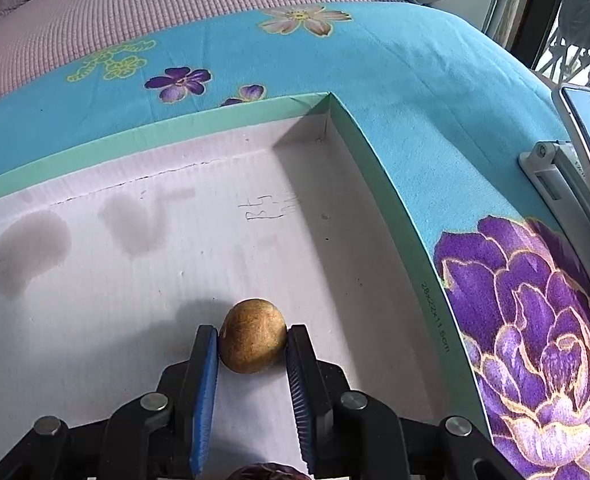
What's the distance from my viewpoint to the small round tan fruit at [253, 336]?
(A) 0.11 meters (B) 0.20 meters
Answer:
(A)
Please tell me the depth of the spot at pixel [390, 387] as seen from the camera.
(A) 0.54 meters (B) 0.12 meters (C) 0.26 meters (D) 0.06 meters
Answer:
(B)
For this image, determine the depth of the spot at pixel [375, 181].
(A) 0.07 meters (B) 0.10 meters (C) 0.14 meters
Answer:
(C)
